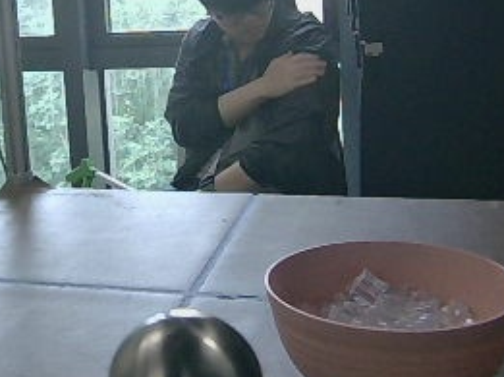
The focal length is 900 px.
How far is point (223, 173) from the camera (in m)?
2.024
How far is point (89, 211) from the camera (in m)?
1.315
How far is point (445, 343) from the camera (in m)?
0.628
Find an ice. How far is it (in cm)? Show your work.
Pixel: (375, 302)
Edge pixels: (340, 293), (471, 315)
Span in pixels = sqrt((471 - 340)**2 + (315 - 293)**2) = 133 px
True span ~ 10.7 cm
Distance from the camera = focal length * true span / span in pixels = 900 * 10.7 / 133 = 72.4 cm
